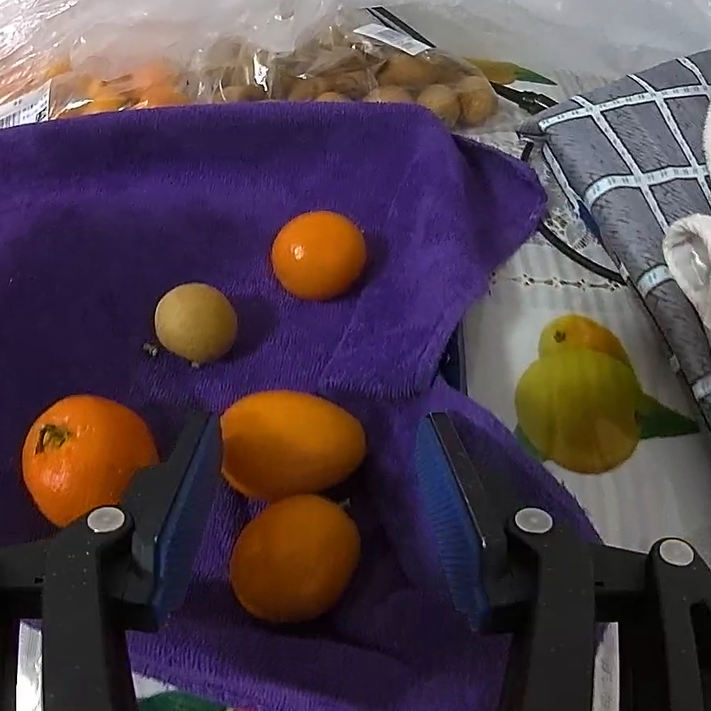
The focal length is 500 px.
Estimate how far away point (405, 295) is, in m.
0.161
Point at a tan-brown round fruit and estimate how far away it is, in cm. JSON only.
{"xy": [193, 318], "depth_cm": 15.9}
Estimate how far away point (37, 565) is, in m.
0.065
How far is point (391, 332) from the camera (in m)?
0.157
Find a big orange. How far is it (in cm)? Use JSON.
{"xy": [85, 447], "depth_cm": 11.9}
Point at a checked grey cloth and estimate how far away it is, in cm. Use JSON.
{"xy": [622, 149], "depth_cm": 17.7}
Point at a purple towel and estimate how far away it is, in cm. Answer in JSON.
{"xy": [54, 234], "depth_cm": 21.6}
